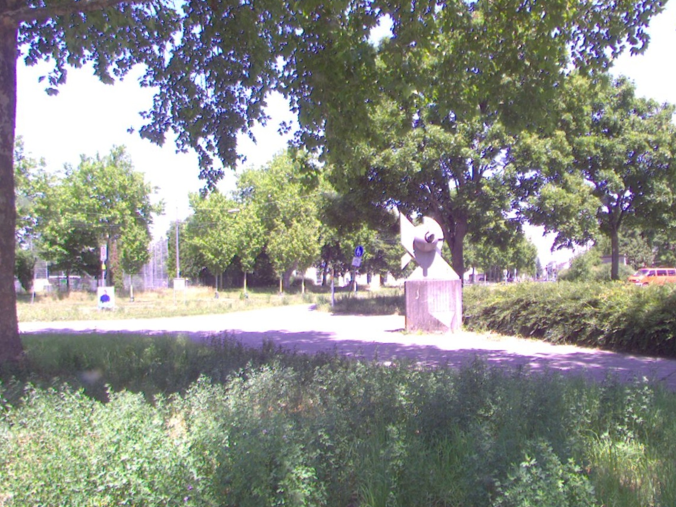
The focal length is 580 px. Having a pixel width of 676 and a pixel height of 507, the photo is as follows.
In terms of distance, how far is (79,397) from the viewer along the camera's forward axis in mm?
6584

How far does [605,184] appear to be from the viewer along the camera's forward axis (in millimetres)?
29494

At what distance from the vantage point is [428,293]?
1566cm

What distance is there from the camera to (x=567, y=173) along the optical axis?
2449cm

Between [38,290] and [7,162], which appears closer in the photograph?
[7,162]

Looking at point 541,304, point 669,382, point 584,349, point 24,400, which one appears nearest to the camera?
point 24,400

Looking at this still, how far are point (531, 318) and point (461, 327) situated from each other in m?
2.61

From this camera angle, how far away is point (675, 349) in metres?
9.96

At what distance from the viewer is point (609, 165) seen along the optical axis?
2567cm

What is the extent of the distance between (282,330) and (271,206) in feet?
152

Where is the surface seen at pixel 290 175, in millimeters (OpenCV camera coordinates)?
(-5274, -8459, 67723)

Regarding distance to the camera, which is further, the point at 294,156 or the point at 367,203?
the point at 367,203

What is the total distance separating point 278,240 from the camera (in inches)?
2198

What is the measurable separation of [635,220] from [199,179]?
2239 centimetres

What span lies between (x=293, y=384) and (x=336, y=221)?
2057cm

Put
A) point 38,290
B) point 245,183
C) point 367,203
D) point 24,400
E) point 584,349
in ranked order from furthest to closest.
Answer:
point 245,183, point 38,290, point 367,203, point 584,349, point 24,400

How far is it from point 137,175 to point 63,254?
16811mm

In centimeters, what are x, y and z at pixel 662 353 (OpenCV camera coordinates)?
(608, 179, 1040)

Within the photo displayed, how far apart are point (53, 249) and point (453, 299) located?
182ft

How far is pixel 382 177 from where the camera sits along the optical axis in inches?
1029

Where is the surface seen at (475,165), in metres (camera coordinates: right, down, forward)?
(4.96, -3.06, 20.92)

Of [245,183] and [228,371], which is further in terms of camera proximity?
[245,183]

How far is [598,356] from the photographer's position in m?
10.6
